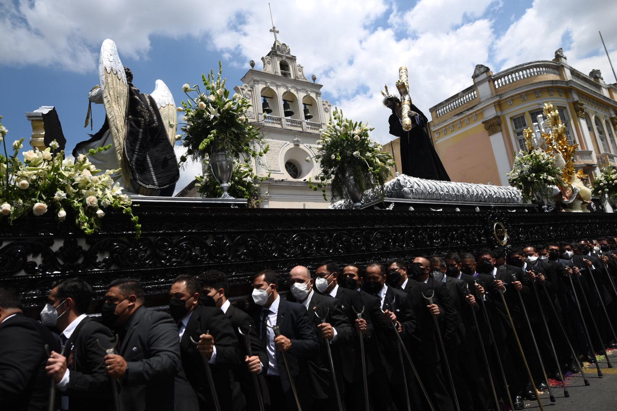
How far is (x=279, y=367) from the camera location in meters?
3.69

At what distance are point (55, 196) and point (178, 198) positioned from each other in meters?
1.22

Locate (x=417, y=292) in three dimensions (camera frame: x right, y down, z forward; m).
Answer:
(1.25, 1.00, 4.98)

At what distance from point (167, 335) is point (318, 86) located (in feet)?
83.4

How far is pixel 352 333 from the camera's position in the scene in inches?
158

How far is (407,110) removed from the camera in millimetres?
8492

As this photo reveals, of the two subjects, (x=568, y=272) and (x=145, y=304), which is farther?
(x=568, y=272)

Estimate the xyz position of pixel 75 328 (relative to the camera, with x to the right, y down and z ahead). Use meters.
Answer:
(-1.53, 0.81, 2.84)

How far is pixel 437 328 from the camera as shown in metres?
4.80

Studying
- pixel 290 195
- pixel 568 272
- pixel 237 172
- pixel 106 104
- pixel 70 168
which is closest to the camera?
pixel 70 168

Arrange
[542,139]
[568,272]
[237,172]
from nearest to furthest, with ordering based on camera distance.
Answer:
[237,172] < [568,272] < [542,139]

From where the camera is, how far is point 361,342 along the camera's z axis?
404cm

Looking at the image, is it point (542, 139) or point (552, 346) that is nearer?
point (552, 346)

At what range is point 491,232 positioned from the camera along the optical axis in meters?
7.61

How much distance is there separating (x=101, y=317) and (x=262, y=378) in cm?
136

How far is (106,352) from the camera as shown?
267 centimetres

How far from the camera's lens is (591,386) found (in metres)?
6.02

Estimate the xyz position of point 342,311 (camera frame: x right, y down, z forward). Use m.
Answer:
(0.33, 1.02, 4.18)

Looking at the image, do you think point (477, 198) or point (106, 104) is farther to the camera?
point (477, 198)

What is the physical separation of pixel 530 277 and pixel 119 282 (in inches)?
234

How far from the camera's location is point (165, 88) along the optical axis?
5.76 meters

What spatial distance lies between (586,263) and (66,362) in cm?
867

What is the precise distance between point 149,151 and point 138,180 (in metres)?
0.50
